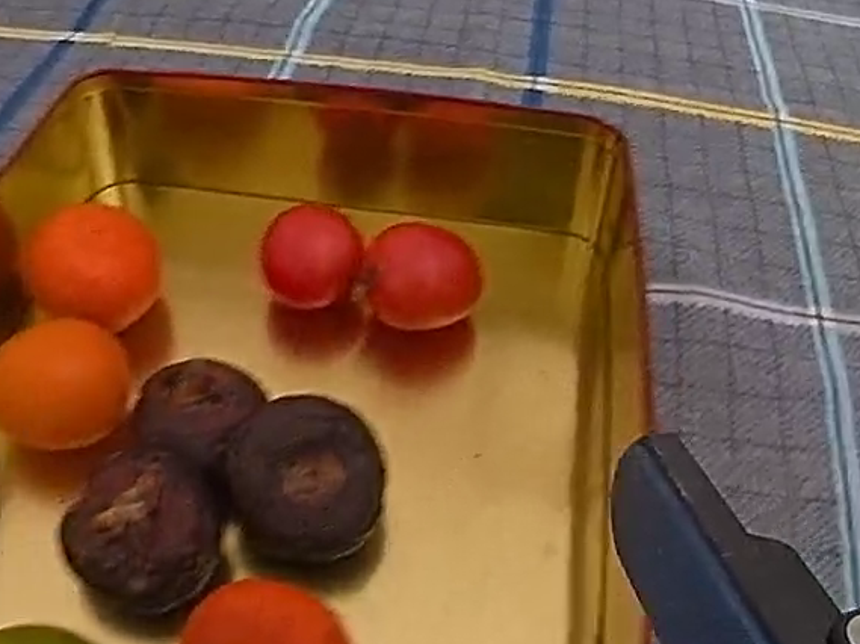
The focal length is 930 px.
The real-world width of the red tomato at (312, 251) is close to 2.9 centimetres.
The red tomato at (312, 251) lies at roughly 26.4 centimetres from the camera.
